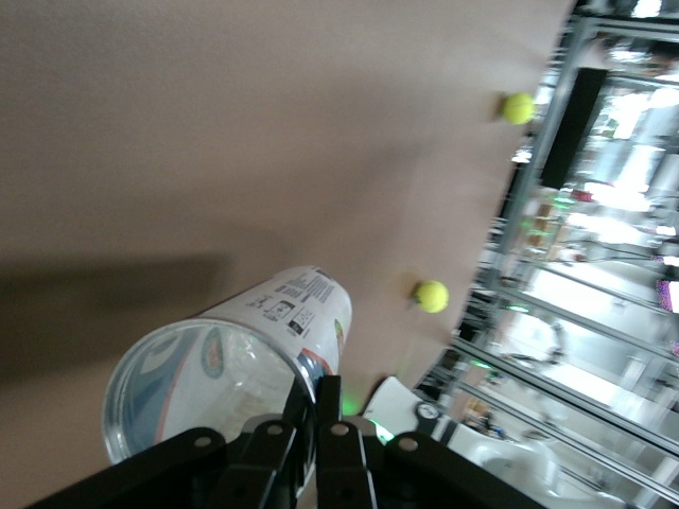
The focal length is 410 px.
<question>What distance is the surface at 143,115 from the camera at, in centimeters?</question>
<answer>24.3 cm</answer>
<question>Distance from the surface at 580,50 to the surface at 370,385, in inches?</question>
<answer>62.3 in</answer>
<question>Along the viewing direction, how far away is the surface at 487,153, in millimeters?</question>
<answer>953 mm</answer>
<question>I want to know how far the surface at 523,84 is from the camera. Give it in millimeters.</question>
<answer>1004 mm</answer>
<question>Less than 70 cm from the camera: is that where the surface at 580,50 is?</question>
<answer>nope</answer>
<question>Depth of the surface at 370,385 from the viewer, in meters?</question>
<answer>0.861 m</answer>
